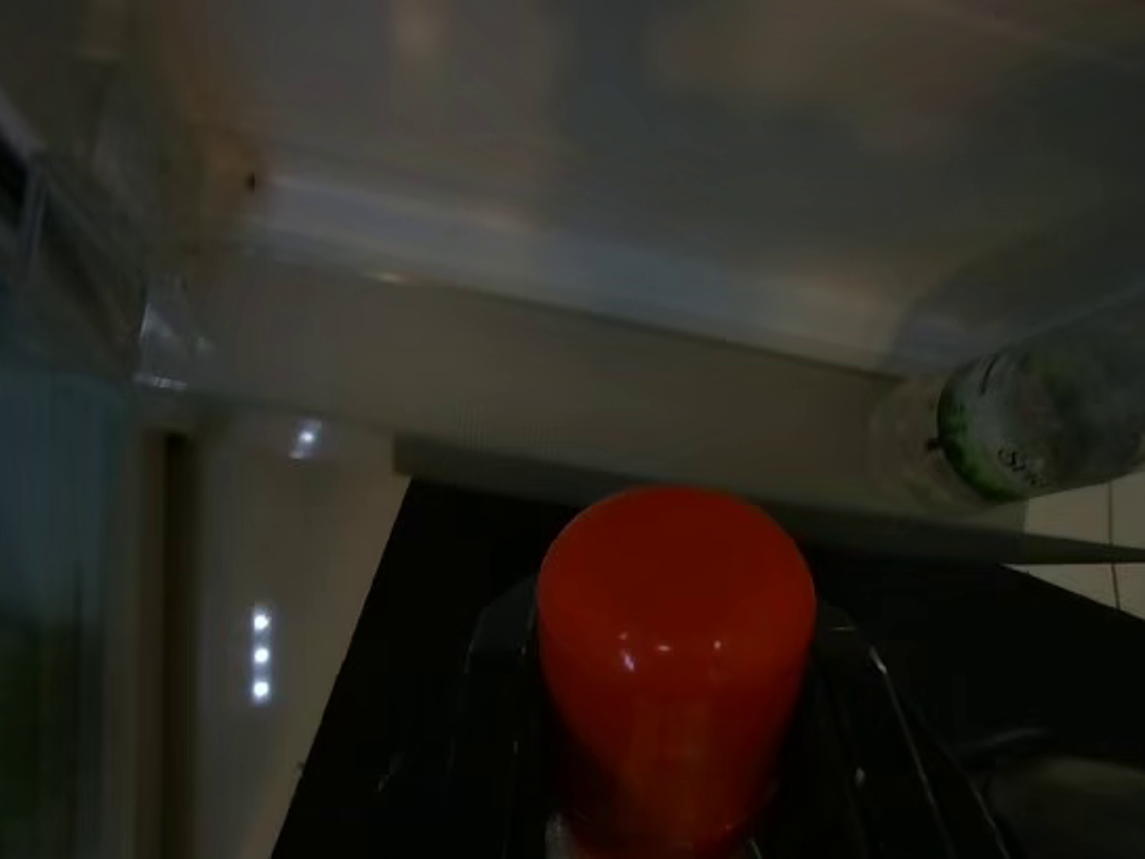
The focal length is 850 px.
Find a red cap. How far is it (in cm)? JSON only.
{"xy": [678, 598], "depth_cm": 6.9}
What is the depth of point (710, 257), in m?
0.389
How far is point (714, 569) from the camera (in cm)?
7.1
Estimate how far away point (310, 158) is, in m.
0.347
